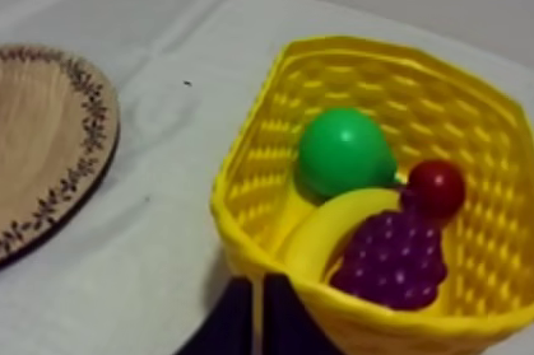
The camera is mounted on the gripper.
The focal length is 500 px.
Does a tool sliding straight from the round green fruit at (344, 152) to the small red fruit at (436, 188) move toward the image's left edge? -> No
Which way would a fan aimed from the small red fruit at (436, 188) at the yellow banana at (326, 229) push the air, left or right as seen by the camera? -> Left
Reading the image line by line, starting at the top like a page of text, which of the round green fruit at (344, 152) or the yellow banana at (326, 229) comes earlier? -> The round green fruit
